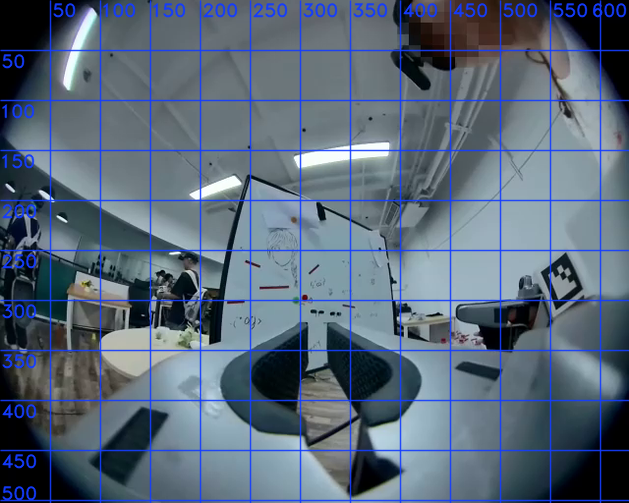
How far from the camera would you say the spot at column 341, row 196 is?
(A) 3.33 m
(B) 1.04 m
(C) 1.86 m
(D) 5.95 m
(A)
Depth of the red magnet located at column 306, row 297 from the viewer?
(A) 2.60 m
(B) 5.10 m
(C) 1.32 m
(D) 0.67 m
(D)
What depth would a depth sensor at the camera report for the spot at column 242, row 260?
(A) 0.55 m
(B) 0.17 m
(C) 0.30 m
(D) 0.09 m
(A)
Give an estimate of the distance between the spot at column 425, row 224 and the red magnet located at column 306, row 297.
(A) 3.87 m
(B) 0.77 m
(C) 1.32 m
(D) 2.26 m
(A)
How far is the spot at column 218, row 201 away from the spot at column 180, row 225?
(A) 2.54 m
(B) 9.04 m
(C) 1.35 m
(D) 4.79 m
(C)
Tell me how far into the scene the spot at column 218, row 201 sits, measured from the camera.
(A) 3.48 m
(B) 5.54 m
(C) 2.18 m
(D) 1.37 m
(A)
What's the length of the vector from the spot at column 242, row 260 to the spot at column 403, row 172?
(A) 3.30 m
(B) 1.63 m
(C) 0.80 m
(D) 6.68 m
(A)
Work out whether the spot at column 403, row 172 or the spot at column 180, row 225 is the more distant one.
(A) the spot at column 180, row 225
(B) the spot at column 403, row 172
(A)
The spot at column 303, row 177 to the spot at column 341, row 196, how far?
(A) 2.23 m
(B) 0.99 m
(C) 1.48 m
(B)
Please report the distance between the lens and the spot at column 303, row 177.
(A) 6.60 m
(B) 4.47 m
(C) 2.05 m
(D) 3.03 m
(D)
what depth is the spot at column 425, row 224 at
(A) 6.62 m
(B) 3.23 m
(B)
